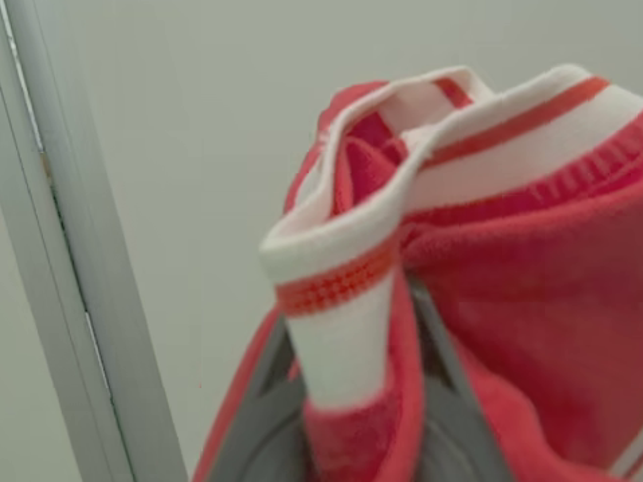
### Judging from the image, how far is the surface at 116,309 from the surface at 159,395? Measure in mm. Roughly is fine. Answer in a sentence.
distance from the surface at 116,309 to the surface at 159,395 is roughly 67 millimeters

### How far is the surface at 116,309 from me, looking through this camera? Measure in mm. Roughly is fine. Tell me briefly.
The surface at 116,309 sits 453 millimeters from the camera.

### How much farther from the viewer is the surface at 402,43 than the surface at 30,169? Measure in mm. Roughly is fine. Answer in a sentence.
Behind the surface at 30,169, at a greater camera distance, sits the surface at 402,43, by 106 millimeters.

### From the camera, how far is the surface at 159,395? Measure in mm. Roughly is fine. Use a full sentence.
The distance from the camera to the surface at 159,395 comes out to 463 millimeters.

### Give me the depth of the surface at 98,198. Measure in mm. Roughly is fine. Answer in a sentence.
The distance from the camera to the surface at 98,198 is 443 millimeters.

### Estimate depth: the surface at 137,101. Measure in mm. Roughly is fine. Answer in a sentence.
From the lens, the surface at 137,101 is about 446 millimeters away.

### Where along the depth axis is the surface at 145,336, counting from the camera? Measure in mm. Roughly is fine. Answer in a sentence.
In camera coordinates, the surface at 145,336 has a depth of 460 millimeters.

